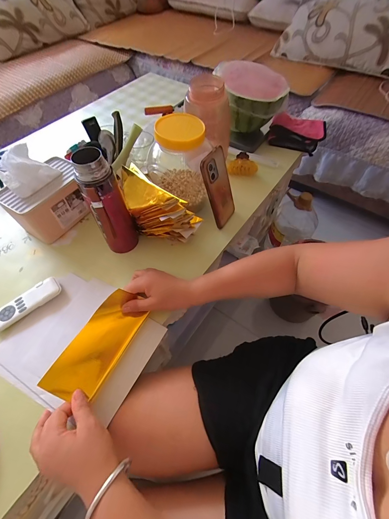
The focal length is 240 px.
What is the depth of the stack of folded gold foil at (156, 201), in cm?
51.1
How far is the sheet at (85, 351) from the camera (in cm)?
39.1
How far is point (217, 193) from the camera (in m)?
0.507
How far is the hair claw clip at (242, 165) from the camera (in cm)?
65.0
